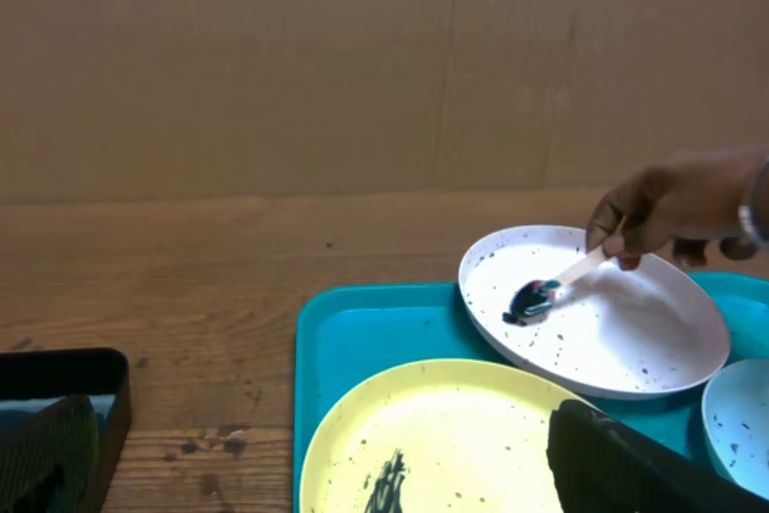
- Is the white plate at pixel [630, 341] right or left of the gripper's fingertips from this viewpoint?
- right
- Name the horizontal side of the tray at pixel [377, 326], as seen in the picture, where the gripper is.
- left
